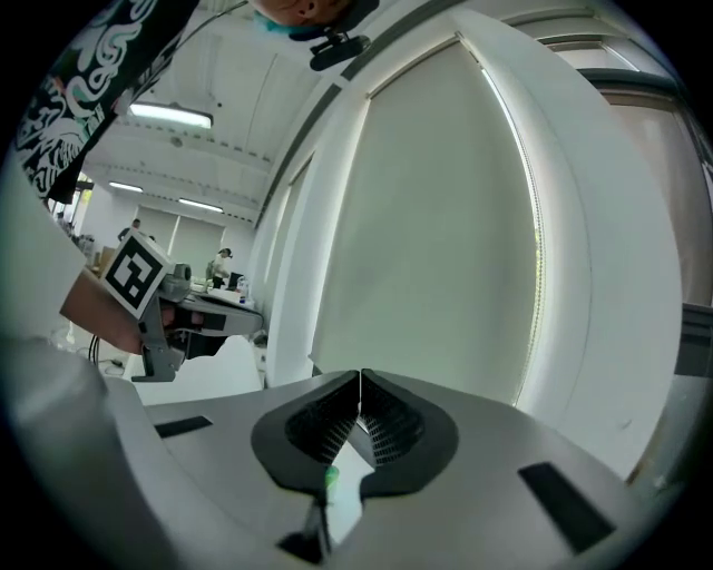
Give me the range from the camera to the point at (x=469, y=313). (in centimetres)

31.3

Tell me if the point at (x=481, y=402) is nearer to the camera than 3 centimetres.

No.

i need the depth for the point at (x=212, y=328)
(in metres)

0.144

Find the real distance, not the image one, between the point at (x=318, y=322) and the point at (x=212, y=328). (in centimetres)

67.1

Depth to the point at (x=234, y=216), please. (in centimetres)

325.8

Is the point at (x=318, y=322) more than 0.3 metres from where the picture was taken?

Yes.

